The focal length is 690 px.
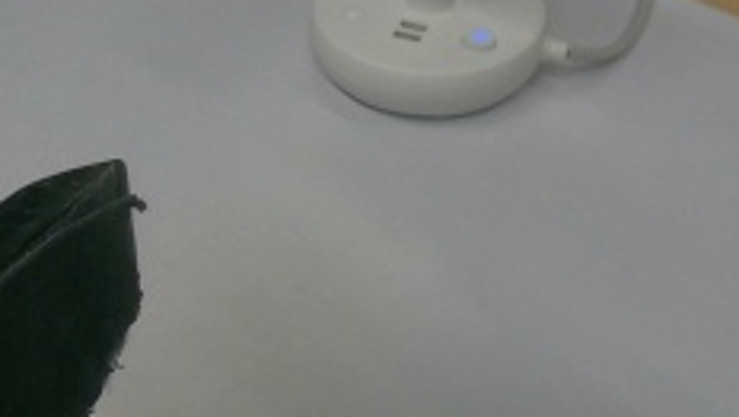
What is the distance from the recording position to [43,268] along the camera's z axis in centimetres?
7.0

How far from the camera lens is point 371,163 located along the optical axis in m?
0.304

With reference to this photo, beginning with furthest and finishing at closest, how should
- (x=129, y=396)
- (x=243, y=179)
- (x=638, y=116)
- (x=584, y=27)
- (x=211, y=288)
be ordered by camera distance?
1. (x=584, y=27)
2. (x=638, y=116)
3. (x=243, y=179)
4. (x=211, y=288)
5. (x=129, y=396)

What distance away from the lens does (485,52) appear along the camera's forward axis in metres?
0.305

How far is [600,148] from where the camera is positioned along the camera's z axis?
30.9 centimetres

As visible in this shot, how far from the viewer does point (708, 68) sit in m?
0.345

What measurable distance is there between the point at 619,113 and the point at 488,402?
0.533 ft

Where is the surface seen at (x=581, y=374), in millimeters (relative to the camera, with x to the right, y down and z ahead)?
(73, 56, 239)

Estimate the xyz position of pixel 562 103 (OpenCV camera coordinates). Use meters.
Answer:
(0.093, -0.051, 0.328)

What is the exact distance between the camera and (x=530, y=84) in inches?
13.27

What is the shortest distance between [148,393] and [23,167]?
5.05 inches

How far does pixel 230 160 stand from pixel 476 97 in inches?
4.42

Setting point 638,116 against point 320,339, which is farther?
point 638,116

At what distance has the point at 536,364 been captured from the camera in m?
0.242

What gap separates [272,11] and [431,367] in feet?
0.741

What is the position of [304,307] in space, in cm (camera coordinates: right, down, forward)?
(-2.3, 3.6, 25.8)

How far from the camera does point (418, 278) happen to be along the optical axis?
0.871ft

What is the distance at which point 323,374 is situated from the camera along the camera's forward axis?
0.791 feet

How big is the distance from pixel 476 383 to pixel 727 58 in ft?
0.767

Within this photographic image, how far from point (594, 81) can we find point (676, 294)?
124mm

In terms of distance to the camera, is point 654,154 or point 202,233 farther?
point 654,154

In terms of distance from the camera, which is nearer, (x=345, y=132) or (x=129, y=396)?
(x=129, y=396)

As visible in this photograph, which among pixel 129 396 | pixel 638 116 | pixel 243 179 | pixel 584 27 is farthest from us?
pixel 584 27
